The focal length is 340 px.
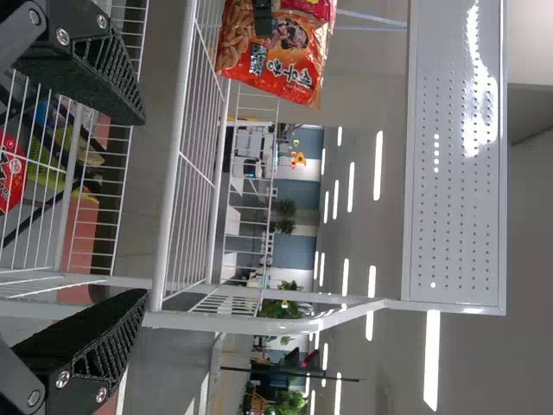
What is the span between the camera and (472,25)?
2.168ft

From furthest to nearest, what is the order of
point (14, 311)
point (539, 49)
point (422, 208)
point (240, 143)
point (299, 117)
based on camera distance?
point (240, 143) → point (299, 117) → point (539, 49) → point (422, 208) → point (14, 311)

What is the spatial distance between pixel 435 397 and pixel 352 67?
10.673ft

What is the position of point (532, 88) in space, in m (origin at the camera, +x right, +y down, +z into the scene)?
(1.281, -0.595, 1.712)

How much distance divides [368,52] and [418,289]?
4.842 ft

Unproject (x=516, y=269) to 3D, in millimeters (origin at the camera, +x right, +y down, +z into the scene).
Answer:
(1666, 452, 2382)

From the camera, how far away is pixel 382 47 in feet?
5.672

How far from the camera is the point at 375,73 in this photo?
171.3 centimetres

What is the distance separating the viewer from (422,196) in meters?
0.620

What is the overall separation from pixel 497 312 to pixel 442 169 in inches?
10.78

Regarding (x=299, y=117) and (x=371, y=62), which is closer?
(x=371, y=62)

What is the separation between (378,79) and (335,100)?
1.088 feet

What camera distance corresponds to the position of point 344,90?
6.244 feet

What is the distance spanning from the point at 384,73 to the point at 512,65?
64.8 cm

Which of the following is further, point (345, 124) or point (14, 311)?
point (345, 124)

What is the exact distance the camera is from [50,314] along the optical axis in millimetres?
338

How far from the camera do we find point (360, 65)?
1.721 metres

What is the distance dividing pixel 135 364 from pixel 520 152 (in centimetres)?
331.9

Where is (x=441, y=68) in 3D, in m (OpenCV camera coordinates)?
(0.310, -0.263, 0.649)

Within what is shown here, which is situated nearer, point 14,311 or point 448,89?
point 14,311

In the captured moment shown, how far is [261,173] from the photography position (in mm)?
4808

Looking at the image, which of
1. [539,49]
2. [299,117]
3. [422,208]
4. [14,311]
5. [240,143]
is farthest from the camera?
[240,143]

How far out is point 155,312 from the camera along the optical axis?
0.349 meters
